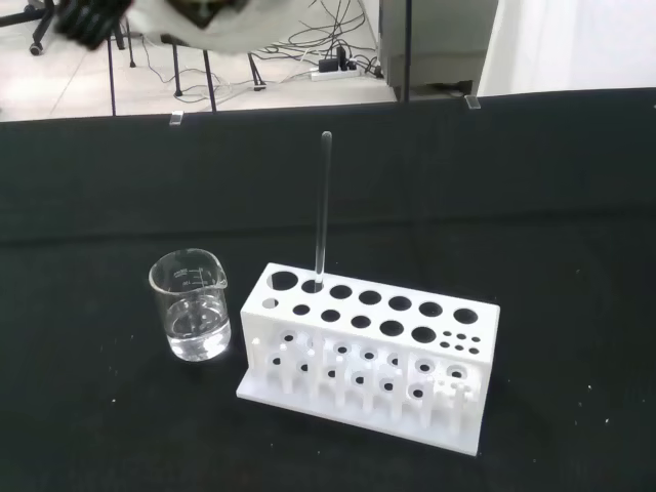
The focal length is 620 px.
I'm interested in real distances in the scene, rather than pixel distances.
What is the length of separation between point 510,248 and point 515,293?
3.12 inches

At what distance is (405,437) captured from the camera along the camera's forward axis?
56.7 centimetres

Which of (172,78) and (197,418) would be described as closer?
(197,418)

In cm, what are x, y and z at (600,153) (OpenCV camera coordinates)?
(39.5, -13.8, 92.8)

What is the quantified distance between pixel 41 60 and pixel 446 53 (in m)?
1.960

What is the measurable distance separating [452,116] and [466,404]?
0.596 meters

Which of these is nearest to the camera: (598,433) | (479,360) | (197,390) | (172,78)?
(479,360)

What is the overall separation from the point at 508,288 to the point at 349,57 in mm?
2518

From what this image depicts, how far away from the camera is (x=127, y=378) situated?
62.9 cm

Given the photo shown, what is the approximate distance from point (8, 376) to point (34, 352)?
3.5 cm

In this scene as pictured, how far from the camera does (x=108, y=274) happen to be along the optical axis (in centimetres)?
75.0

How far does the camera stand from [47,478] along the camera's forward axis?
548mm

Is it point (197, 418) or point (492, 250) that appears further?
point (492, 250)

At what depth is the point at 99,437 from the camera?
579mm

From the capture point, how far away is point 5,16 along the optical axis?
3.300m

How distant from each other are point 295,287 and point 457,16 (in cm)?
208.0

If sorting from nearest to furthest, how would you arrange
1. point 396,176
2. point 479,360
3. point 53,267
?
point 479,360 < point 53,267 < point 396,176

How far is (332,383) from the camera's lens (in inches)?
23.82

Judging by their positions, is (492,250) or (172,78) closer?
(492,250)

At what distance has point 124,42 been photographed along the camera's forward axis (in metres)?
3.235

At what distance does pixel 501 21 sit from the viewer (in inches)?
70.37

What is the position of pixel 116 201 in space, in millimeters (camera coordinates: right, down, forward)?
(-296, -63, 867)

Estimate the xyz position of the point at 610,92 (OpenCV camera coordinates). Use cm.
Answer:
(47.5, -26.3, 107.5)
